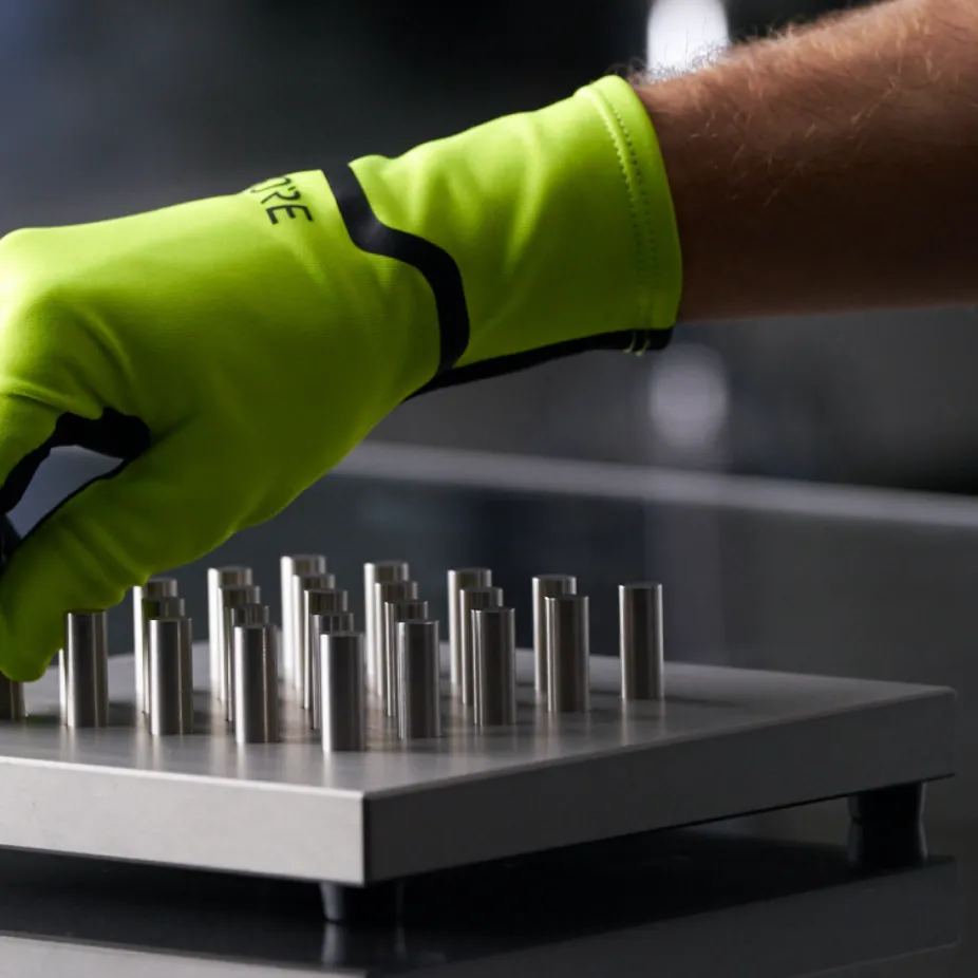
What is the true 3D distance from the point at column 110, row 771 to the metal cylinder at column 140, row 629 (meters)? ~0.143 m.
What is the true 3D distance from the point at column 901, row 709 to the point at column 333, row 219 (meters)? ~0.231 m.
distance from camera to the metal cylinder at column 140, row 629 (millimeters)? ~861 mm.
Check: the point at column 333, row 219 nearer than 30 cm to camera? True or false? False.
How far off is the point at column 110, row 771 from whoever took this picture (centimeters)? ~72.2 cm.
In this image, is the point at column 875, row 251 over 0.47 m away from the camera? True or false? True.
